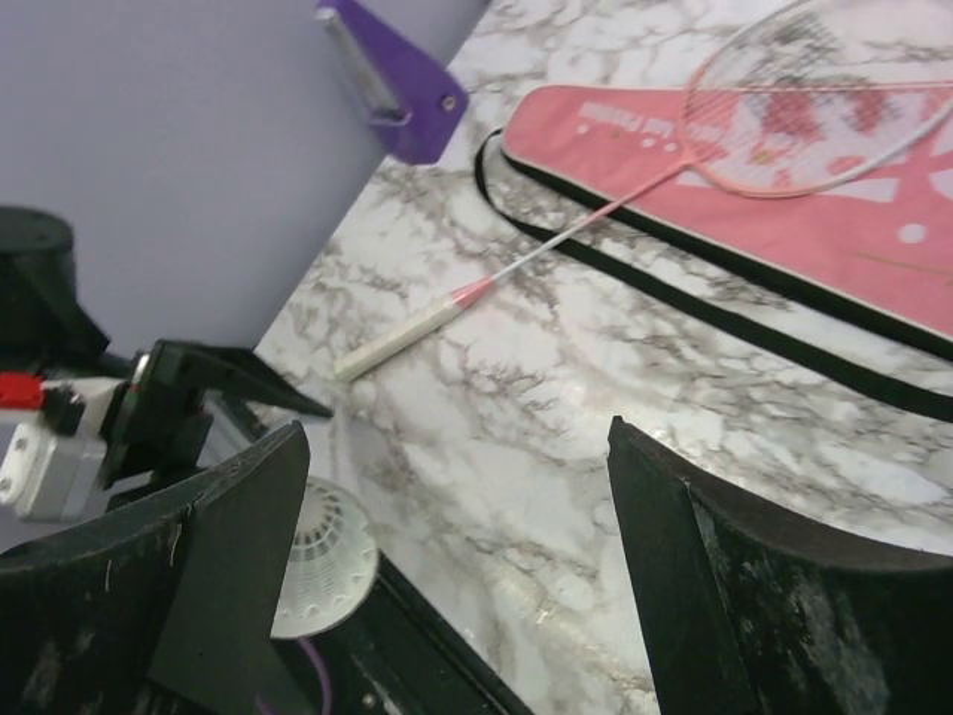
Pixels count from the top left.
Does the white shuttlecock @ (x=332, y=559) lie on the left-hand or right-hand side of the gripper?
left

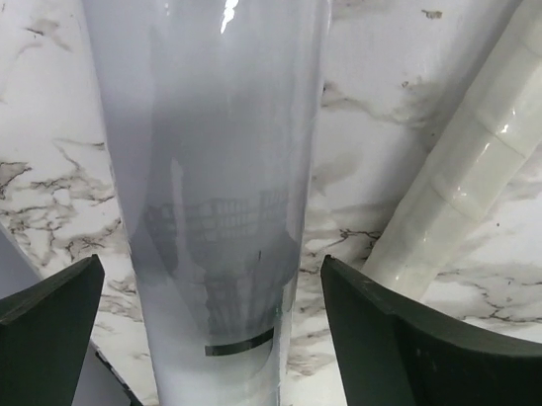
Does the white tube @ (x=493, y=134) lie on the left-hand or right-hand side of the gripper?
right

